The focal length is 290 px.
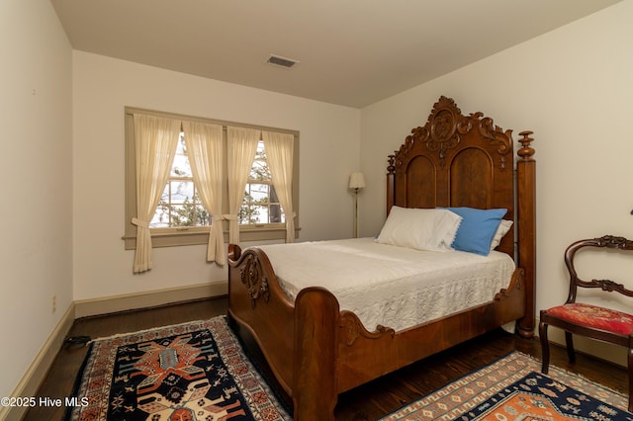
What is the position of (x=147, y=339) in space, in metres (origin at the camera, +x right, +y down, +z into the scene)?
(-1.47, 1.12, 2.51)

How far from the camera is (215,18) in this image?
2385 mm

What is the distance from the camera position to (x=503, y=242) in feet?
8.91

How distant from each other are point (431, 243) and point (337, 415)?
5.51 feet

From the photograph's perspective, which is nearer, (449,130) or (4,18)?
(4,18)

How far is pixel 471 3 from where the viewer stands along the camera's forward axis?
2.18 m

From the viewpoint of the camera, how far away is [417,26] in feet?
8.10

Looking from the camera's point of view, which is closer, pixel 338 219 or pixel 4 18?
pixel 4 18

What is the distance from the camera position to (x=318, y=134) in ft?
14.5

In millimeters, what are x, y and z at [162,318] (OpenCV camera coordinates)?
(-1595, 1123, 2984)

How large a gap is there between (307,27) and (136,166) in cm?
232

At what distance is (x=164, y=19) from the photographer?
94.5 inches

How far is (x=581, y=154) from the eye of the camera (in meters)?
2.37

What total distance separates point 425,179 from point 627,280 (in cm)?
188

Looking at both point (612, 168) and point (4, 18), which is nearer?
point (4, 18)

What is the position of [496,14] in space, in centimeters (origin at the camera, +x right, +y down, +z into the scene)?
(144, -157, 230)

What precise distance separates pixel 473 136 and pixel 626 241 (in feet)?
4.80

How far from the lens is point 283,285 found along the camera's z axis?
182 cm

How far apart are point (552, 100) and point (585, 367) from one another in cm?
216

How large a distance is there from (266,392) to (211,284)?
6.88ft

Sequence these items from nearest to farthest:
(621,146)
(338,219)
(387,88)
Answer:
(621,146)
(387,88)
(338,219)

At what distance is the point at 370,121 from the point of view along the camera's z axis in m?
4.55

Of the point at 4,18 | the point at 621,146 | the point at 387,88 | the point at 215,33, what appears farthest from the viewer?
the point at 387,88
